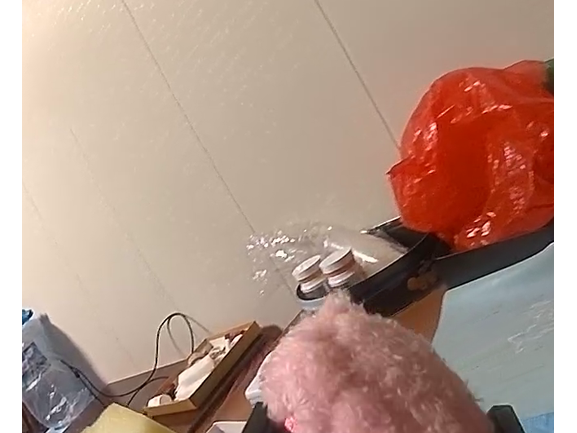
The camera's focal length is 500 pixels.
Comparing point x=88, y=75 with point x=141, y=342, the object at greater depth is point x=141, y=342.
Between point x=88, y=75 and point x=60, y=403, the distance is 1.20 metres.
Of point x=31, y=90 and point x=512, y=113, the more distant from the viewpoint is point x=31, y=90.
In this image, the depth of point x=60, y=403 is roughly 1.67 metres.
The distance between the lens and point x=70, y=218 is 1.44 metres.
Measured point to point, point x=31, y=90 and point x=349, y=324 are 1.49 metres apart.
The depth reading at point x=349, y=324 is 0.11 metres.
